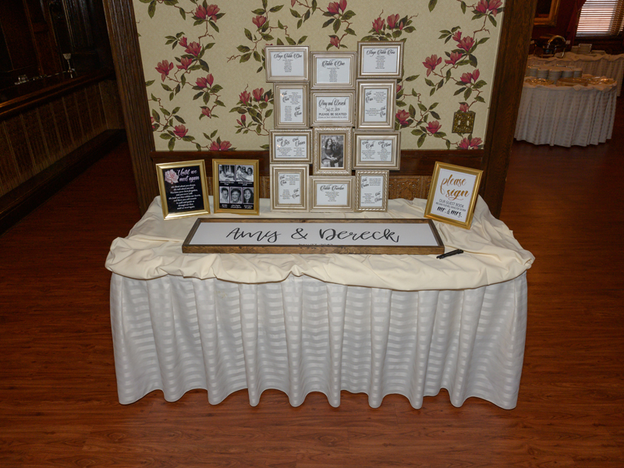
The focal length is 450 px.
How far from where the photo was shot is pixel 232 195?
1795 millimetres

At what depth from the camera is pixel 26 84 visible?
411cm

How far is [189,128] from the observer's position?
185 cm

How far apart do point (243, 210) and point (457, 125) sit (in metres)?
0.93

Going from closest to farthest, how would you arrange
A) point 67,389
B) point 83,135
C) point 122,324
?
point 122,324
point 67,389
point 83,135

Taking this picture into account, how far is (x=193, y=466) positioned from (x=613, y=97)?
5.50m

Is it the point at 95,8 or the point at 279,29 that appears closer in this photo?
the point at 279,29

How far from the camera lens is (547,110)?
4914mm

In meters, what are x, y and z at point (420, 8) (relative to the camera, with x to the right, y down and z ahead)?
(0.39, -0.81, 1.62)

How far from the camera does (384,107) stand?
167cm

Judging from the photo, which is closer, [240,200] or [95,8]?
[240,200]

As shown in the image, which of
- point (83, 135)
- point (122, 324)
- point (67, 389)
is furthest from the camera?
point (83, 135)

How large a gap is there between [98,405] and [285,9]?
1.65m

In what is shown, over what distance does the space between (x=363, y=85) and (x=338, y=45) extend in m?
0.19

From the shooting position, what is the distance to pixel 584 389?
1.83 metres

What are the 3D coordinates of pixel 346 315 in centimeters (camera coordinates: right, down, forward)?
(12, 28, 157)

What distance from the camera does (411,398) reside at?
1.72 meters

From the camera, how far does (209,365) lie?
164 centimetres

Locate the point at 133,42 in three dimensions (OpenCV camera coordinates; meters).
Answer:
(-0.66, -0.71, 1.68)

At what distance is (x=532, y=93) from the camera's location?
16.0 ft

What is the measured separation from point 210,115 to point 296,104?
38 cm

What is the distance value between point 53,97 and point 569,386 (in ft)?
14.2

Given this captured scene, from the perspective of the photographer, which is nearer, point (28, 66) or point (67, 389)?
point (67, 389)
